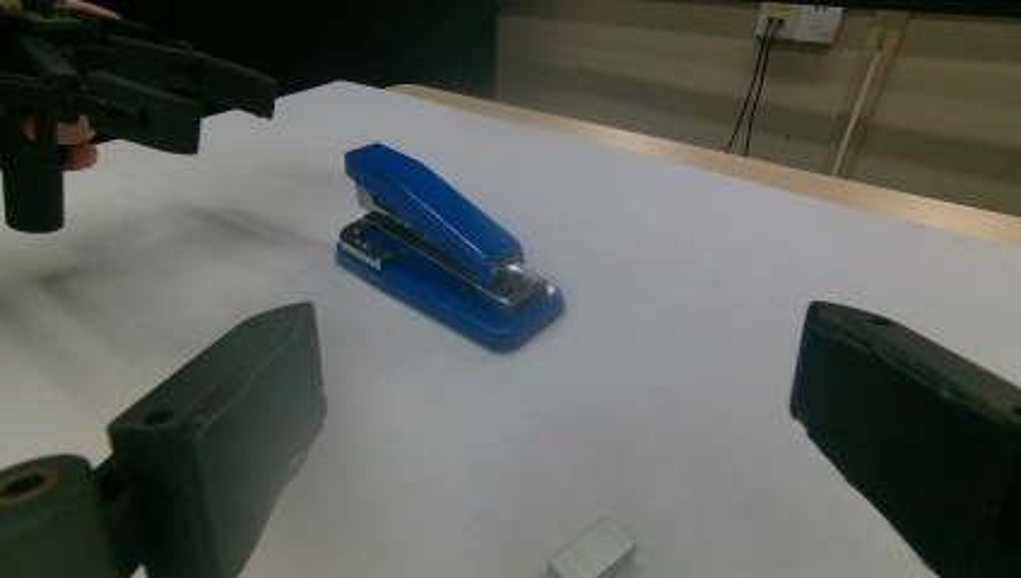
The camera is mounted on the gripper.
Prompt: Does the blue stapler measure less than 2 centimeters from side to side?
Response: No.

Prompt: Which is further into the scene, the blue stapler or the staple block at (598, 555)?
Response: The blue stapler.

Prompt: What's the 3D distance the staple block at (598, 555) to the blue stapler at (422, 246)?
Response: 16.4 centimeters.

